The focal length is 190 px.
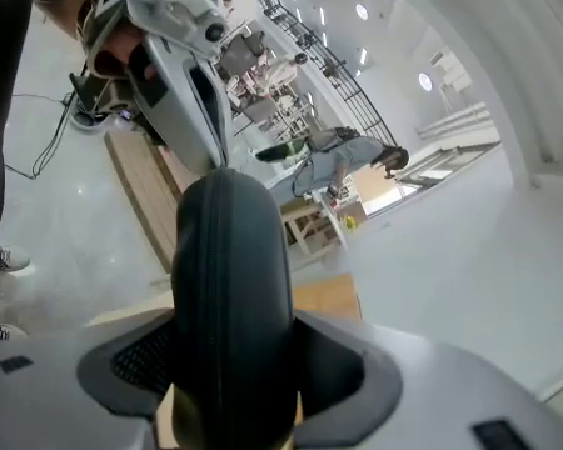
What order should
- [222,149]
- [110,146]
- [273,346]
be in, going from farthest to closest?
[110,146], [222,149], [273,346]

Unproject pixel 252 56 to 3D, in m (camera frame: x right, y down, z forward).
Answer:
(-0.223, -1.842, 1.646)

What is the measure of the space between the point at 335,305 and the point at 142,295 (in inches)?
45.20

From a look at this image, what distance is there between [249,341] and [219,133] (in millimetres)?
135

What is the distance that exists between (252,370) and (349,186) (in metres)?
3.31

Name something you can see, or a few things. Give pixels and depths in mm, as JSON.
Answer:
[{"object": "case", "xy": [229, 276], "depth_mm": 86}]

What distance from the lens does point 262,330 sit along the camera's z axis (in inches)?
3.42

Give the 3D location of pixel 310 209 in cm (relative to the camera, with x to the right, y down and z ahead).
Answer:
(23.0, -12.0, 149.9)

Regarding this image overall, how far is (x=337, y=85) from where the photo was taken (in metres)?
4.68

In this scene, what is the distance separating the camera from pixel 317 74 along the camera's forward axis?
458.9 cm

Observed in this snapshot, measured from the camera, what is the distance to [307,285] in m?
1.42

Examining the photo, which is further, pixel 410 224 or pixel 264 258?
pixel 410 224

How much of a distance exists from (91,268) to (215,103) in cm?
106.9

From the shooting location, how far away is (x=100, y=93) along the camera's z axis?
92 millimetres

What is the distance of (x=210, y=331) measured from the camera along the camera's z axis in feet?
0.25

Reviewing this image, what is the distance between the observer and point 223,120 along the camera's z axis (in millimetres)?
132

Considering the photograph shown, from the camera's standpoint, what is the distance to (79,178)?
2.240 ft

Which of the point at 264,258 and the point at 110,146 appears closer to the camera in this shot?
the point at 264,258
